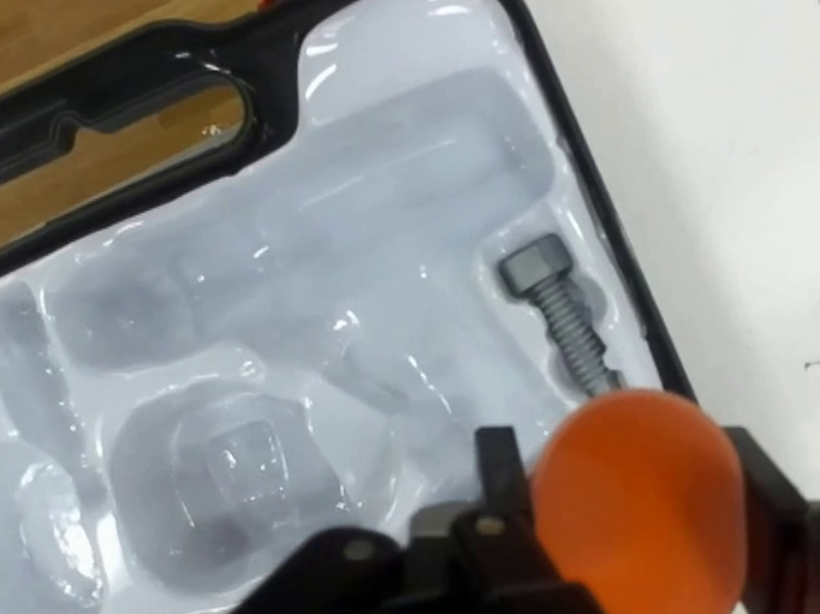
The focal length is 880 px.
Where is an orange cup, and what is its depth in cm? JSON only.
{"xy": [637, 530], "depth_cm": 15.3}
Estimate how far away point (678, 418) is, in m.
0.158
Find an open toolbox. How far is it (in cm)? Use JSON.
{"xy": [314, 291], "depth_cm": 29.6}
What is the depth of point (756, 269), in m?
0.304
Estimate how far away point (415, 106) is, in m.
0.258
